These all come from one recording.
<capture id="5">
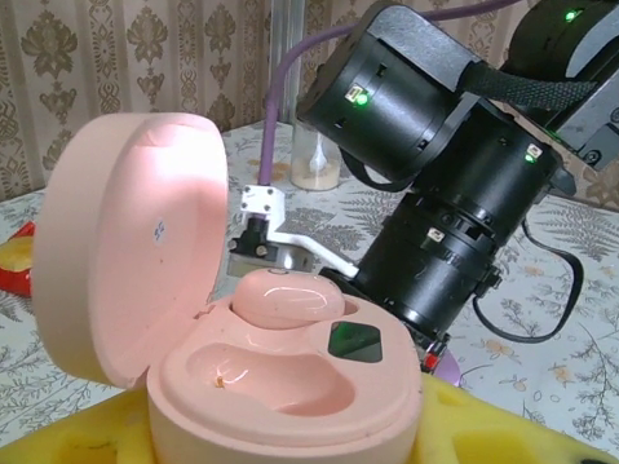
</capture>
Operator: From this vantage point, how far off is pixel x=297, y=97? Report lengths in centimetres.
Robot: 91.6
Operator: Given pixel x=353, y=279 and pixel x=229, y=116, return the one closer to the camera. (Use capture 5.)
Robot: pixel x=353, y=279
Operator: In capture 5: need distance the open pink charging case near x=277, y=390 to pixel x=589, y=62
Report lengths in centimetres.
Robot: 20.2
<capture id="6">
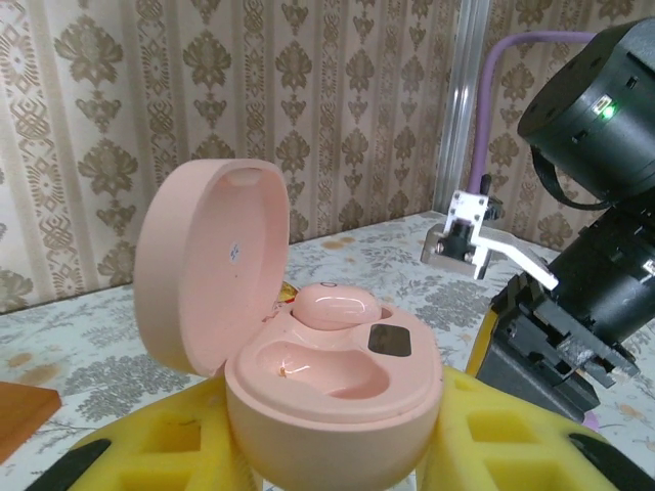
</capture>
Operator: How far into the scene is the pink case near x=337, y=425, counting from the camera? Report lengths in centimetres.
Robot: 5.6
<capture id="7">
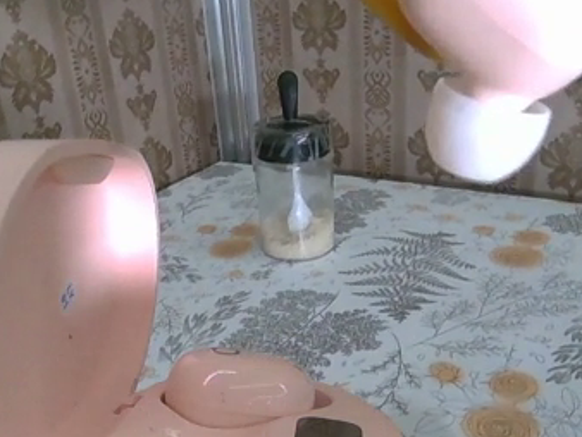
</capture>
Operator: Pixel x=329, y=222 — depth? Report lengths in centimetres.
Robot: 57.6
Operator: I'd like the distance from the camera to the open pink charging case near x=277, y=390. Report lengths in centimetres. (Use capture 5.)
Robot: 7.3
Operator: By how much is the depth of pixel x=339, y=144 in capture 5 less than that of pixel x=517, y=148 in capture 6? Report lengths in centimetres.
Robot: 57.7
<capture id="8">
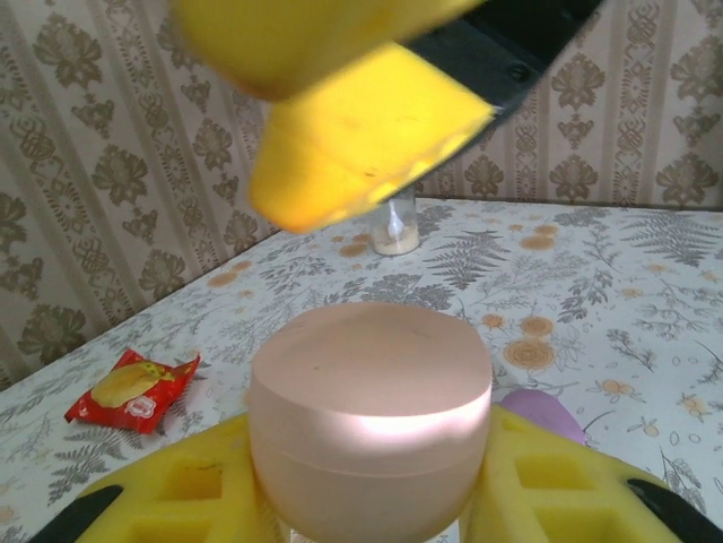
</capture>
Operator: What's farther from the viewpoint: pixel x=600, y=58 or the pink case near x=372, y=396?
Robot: pixel x=600, y=58
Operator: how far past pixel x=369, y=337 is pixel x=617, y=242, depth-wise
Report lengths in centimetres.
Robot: 43.2
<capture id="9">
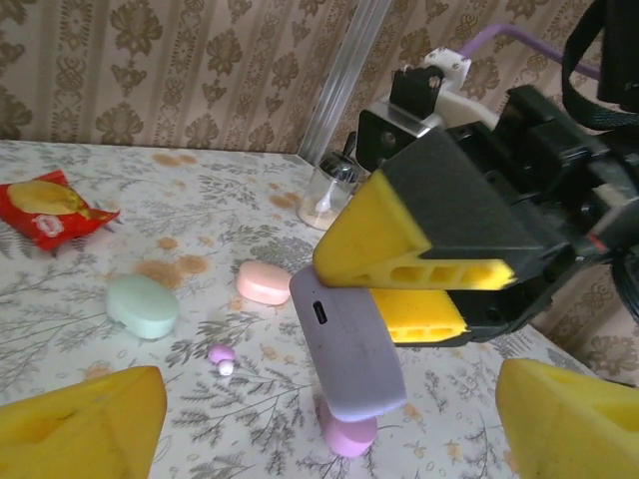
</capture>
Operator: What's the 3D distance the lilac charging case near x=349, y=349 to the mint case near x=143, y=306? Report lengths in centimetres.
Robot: 23.1
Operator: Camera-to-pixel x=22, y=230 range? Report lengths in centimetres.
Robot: 33.4
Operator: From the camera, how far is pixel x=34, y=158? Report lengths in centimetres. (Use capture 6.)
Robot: 45.5
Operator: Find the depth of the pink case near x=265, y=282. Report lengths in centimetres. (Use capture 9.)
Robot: 38.8
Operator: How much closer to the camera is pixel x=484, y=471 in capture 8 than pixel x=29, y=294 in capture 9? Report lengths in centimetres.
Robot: 23.2
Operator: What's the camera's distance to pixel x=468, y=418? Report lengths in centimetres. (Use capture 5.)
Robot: 7.3
